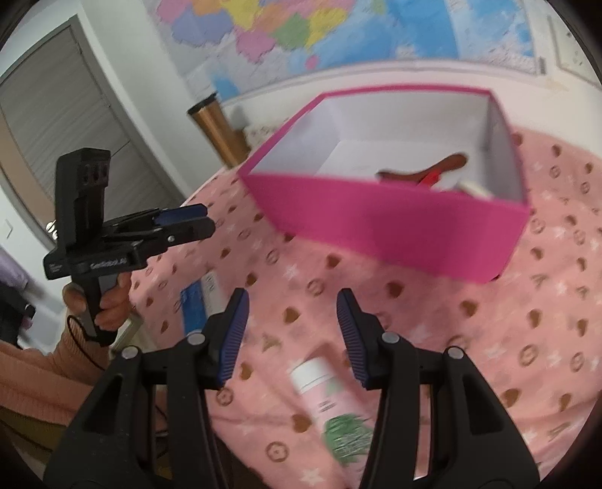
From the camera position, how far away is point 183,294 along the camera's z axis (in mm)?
277

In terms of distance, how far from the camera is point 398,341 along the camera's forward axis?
71mm

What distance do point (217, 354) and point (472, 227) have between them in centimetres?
17.0

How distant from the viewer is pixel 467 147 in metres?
0.269

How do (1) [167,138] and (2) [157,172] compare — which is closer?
(1) [167,138]

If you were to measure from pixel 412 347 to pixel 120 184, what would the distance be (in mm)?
1556

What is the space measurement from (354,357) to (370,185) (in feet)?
0.398

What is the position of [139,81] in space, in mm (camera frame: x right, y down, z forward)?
(-750, -761, 762)

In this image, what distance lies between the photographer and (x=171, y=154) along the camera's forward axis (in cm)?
122.5

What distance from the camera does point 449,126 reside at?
0.867 ft

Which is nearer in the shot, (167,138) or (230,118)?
(230,118)

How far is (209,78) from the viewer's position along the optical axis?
535 mm

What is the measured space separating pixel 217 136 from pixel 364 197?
461 mm

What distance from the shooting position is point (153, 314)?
1.003ft

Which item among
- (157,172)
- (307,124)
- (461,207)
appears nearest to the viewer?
(461,207)

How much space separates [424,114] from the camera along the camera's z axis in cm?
27.8

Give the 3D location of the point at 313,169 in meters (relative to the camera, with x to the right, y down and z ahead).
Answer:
(0.036, -0.111, 0.377)

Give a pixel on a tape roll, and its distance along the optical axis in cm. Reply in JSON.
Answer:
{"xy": [476, 188], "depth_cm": 17.1}
